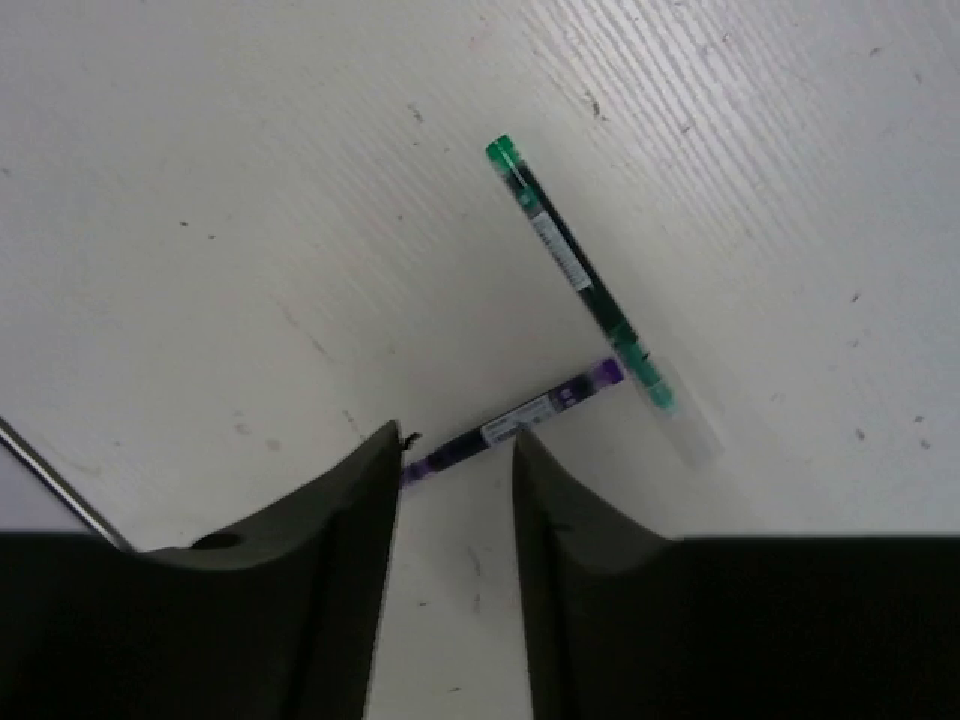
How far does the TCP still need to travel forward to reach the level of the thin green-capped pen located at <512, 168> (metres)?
0.099 metres.
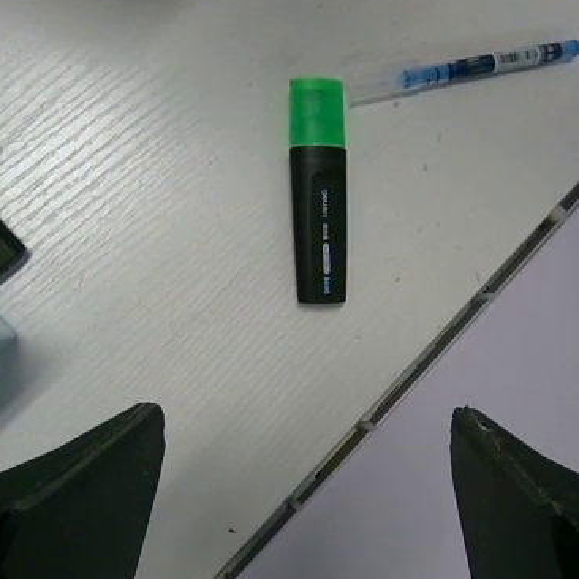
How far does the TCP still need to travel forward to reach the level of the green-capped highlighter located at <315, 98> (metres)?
0.189 metres.
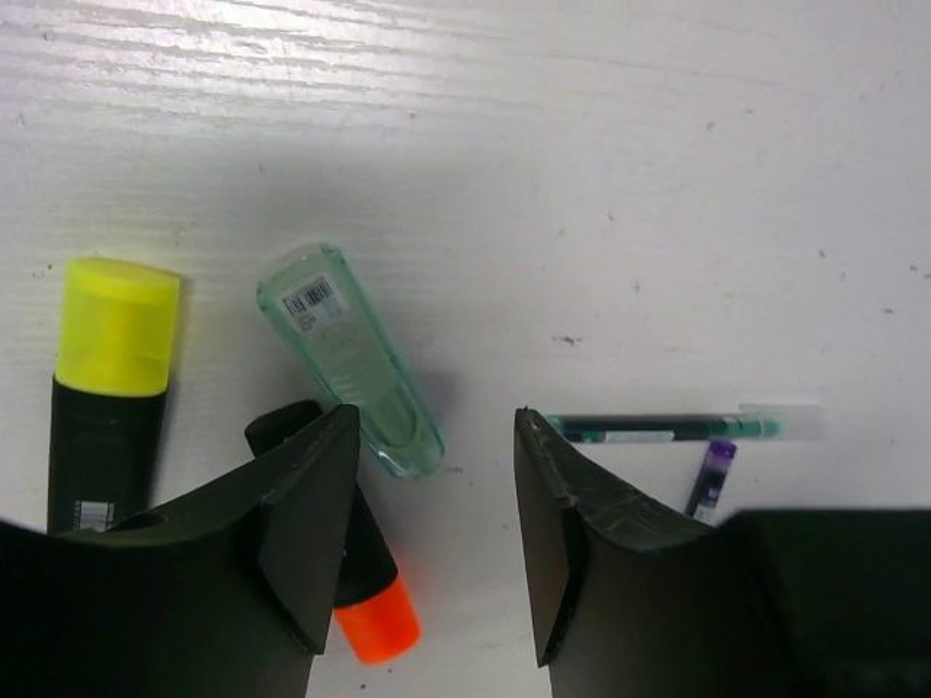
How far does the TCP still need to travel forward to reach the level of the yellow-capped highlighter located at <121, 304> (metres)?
0.018 metres.
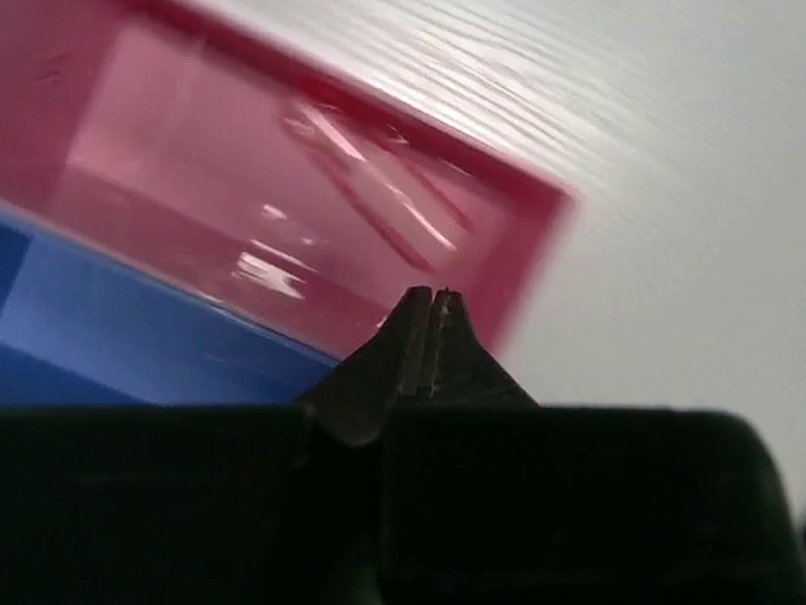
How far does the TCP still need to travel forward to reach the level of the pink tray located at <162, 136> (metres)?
0.095 metres.
